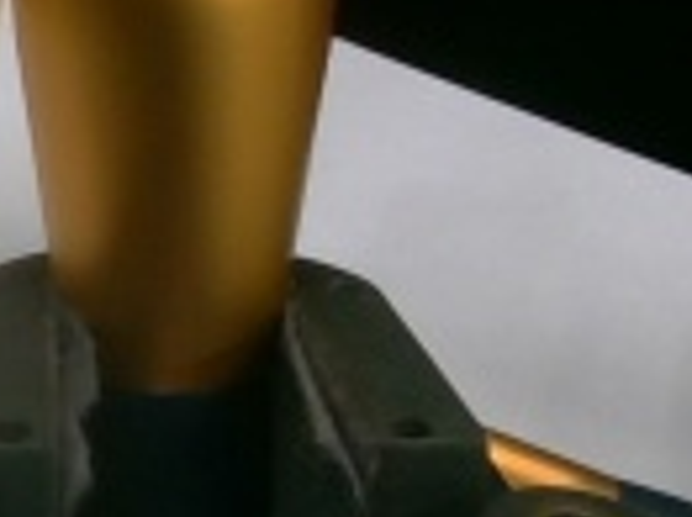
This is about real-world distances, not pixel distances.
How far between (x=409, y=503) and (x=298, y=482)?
0.012 meters

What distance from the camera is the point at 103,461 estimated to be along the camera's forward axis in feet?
0.265

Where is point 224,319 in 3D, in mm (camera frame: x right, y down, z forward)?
(-9, 4, 80)

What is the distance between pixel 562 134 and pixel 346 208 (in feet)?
0.545

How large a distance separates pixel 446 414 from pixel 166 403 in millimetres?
20

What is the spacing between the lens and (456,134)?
0.534 m

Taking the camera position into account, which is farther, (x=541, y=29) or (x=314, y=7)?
(x=541, y=29)

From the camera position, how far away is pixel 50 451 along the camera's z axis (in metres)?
0.064

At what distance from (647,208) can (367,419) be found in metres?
0.475

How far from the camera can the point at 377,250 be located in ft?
1.384

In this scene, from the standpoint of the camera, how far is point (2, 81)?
1.447ft

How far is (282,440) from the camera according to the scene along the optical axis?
81 millimetres

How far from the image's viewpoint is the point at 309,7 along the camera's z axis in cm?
7.8

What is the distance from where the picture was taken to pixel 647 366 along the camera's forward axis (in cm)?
41.4

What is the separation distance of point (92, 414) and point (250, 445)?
0.012m

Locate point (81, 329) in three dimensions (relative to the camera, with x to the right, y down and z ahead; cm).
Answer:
(-1.9, 0.5, 8.0)

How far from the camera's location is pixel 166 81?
7.4cm

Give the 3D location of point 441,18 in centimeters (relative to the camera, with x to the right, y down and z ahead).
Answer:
(6.7, -18.6, 93.7)

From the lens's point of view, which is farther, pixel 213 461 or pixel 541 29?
pixel 541 29
